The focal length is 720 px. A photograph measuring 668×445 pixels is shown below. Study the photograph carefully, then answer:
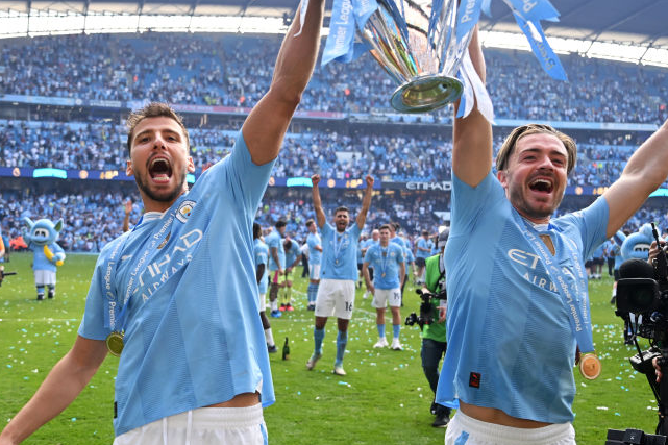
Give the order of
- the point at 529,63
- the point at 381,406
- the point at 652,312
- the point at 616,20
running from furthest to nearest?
the point at 529,63, the point at 616,20, the point at 381,406, the point at 652,312

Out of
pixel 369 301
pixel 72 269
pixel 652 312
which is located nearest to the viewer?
pixel 652 312

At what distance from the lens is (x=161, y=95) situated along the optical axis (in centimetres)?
4640

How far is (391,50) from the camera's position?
2305 millimetres

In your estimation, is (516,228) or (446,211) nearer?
(516,228)

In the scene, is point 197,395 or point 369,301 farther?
point 369,301

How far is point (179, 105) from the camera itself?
46169 millimetres

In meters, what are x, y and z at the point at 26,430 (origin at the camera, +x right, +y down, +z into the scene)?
(-1.08, 0.73, 2.53)

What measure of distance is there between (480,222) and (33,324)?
1241 centimetres

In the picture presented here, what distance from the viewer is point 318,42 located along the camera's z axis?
2.26m

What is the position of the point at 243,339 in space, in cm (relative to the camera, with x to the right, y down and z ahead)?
(-29, 37, 233)

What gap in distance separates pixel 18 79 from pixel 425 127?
27124 millimetres

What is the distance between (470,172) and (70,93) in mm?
45948

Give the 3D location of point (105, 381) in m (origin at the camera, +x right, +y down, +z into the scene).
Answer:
(-2.91, 2.02, 9.19)

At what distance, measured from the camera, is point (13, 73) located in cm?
4459

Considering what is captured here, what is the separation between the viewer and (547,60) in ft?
7.60

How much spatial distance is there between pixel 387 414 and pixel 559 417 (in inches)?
210

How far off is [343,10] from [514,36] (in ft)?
165

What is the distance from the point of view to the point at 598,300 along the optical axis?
20955mm

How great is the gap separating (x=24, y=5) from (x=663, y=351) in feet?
153

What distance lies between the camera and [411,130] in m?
50.3

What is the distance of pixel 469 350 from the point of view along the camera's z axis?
2.77 m

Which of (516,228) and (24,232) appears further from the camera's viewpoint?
(24,232)
